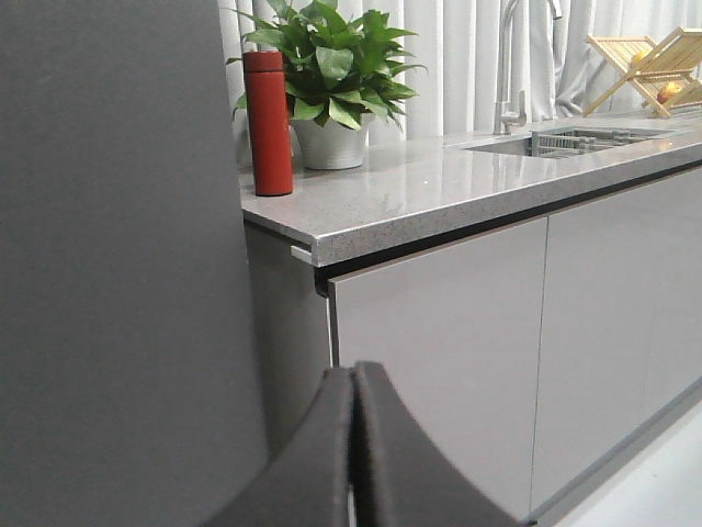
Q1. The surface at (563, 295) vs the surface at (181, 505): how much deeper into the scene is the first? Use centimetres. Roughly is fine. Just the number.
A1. 35

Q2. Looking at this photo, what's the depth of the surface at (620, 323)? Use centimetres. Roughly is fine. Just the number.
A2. 123

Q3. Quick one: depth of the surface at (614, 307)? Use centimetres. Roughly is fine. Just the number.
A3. 120

